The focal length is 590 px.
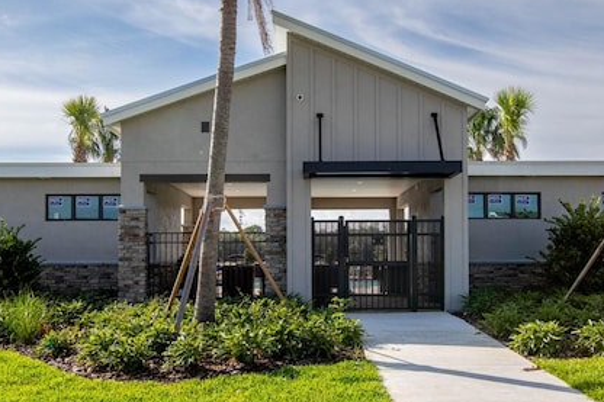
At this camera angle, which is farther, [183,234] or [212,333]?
[183,234]

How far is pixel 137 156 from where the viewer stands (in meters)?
12.8

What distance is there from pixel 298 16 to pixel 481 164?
622cm

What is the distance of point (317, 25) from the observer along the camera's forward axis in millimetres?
12369

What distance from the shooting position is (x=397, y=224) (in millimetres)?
12623

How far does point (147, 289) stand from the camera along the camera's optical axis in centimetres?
1288

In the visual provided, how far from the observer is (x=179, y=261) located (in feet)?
44.6

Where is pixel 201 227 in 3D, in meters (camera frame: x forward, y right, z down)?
(9.28, -1.58, 0.41)

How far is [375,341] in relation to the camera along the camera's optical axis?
369 inches

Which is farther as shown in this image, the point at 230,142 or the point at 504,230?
the point at 504,230

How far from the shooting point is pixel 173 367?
7.45 meters

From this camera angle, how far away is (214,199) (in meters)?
9.32

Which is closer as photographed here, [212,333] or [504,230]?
[212,333]

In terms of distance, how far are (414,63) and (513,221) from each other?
550 cm

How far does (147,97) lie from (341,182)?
482cm

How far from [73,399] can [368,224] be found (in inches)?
297

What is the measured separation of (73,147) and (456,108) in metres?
17.8

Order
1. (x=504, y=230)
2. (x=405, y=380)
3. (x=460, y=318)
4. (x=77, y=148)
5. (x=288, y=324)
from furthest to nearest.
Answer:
(x=77, y=148)
(x=504, y=230)
(x=460, y=318)
(x=288, y=324)
(x=405, y=380)

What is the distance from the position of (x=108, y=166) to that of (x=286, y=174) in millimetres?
5536

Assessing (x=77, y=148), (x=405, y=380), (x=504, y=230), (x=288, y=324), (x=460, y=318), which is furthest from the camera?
(x=77, y=148)

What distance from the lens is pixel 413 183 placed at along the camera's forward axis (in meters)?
15.5

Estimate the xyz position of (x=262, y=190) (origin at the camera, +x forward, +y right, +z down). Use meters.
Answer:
(16.89, -1.14, -0.29)

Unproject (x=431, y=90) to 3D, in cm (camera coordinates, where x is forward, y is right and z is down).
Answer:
(1262, 272, -232)
